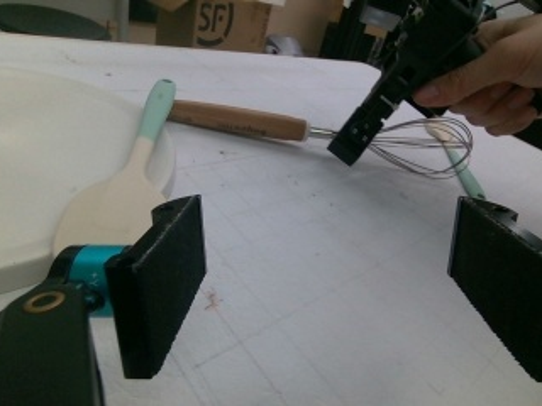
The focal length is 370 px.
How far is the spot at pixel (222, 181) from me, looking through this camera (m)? 0.244
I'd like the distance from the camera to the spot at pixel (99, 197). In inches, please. 6.9
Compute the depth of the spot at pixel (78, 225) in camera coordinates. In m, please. 0.158
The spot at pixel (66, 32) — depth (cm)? 107.3
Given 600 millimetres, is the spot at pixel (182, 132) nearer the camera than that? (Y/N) Y
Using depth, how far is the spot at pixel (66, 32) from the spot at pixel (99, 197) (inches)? 44.6
